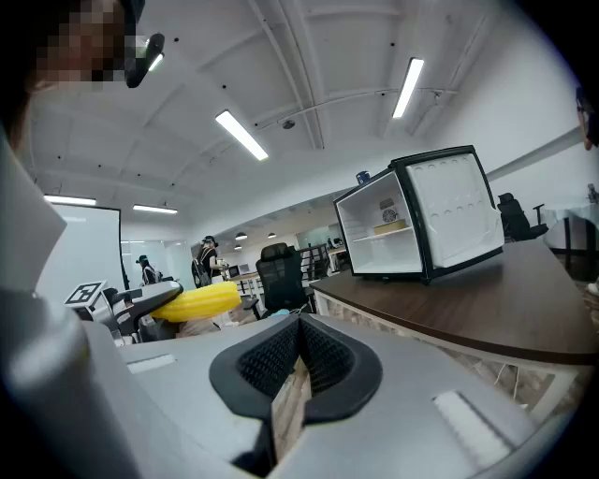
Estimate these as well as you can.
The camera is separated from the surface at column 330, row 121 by 243cm.
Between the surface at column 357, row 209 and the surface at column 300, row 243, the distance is 393cm.
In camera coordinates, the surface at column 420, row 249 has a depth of 45cm.
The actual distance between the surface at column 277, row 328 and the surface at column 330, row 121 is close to 360cm.
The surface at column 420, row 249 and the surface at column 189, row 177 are 491cm apart.
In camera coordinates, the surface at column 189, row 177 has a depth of 321cm.
